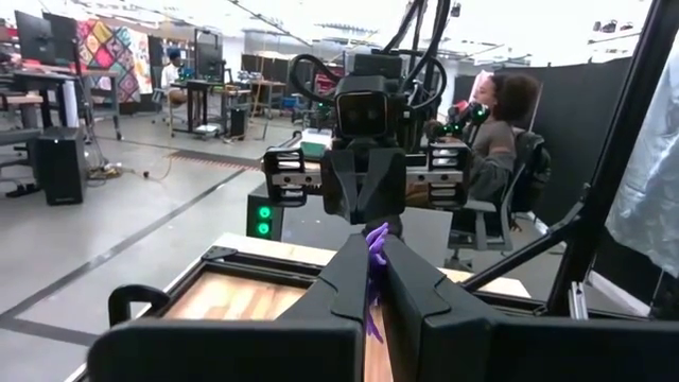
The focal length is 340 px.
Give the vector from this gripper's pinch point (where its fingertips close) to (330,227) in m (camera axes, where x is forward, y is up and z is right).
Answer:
(1.568, -0.146, -0.064)

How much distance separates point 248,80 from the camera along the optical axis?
17.750ft

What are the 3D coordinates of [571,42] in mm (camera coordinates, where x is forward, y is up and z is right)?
(4354, 1933, 2947)

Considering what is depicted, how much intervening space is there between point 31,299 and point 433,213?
2164 millimetres

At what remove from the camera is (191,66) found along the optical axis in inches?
211.47

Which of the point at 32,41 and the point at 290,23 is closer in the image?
the point at 32,41

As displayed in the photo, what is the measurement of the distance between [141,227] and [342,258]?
3097mm

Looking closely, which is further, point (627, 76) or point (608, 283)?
point (608, 283)

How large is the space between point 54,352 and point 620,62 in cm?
412.8

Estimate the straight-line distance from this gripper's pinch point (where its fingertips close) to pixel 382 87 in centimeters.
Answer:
22.5

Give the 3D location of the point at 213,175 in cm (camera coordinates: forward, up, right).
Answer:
(408.9, 21.5, -152.4)

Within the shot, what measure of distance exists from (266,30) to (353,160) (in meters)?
5.653

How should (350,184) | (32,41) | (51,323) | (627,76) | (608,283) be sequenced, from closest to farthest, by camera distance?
(350,184)
(627,76)
(51,323)
(608,283)
(32,41)

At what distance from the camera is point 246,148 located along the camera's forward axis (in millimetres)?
5395

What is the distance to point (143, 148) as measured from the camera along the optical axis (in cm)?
480.7

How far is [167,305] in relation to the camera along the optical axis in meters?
0.592

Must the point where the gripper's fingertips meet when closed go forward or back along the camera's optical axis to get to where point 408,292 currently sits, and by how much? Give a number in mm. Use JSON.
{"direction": "back", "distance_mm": 42}

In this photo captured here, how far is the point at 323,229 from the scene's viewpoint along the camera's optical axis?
168.7 centimetres

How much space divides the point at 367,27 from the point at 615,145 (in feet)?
16.577

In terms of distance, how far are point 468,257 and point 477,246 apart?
0.224 metres

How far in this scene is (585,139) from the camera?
3.028 meters

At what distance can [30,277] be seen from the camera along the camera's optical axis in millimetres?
2001

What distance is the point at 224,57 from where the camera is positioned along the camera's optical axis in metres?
5.381

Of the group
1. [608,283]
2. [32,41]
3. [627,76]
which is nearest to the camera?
[627,76]

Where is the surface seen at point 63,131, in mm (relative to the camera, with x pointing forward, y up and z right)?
(3085, 569, -2531)

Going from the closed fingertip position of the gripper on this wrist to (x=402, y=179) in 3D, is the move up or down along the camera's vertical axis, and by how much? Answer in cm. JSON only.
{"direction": "up", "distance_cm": 3.1}

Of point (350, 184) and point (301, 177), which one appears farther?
point (301, 177)
